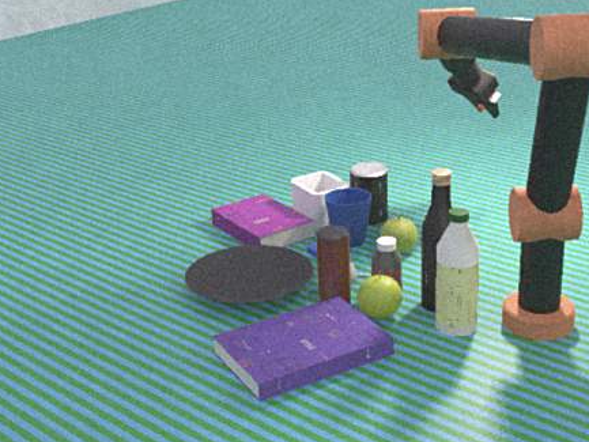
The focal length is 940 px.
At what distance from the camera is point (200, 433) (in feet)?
4.087

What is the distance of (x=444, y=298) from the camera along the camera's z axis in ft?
4.695

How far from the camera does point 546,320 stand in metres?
1.409

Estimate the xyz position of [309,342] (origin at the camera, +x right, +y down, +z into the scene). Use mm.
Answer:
(22, 180, 1391)

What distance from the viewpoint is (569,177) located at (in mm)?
1317

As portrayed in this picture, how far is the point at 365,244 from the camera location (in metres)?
1.767

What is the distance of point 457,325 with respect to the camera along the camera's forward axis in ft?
4.720

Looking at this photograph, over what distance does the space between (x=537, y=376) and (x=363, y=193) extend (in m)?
0.554

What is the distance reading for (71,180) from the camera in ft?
7.086

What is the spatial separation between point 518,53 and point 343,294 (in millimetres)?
478

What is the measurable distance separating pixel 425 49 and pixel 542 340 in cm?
51.3

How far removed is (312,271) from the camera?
1.617 m

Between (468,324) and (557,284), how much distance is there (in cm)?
14.4

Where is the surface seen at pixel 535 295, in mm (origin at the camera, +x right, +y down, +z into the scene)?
(362, 112, 1416)

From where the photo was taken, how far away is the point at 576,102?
48.42 inches

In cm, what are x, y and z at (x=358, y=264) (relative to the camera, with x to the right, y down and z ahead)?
(11.5, 7.8, 168.9)

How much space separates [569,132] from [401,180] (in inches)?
32.00
